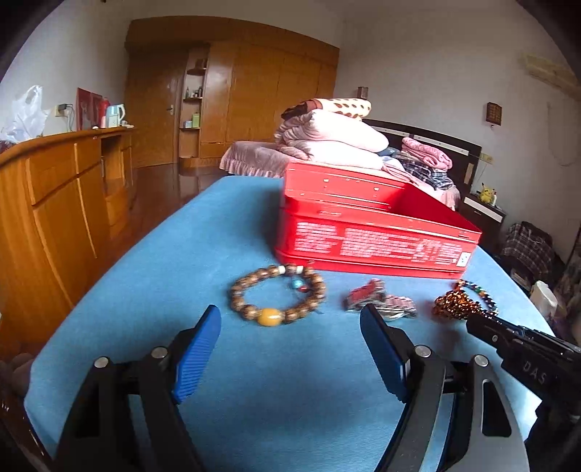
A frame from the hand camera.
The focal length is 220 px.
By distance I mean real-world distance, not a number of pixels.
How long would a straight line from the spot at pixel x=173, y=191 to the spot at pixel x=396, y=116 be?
approximately 9.8 feet

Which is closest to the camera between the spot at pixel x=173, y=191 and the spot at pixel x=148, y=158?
the spot at pixel x=173, y=191

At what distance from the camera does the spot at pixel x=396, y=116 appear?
approximately 8.1 feet

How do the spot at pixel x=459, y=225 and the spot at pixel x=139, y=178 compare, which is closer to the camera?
the spot at pixel x=459, y=225

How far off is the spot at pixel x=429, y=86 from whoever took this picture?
approximately 6.2 feet

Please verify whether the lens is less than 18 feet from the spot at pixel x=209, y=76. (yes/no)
yes

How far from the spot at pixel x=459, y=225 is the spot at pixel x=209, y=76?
approximately 11.6 feet

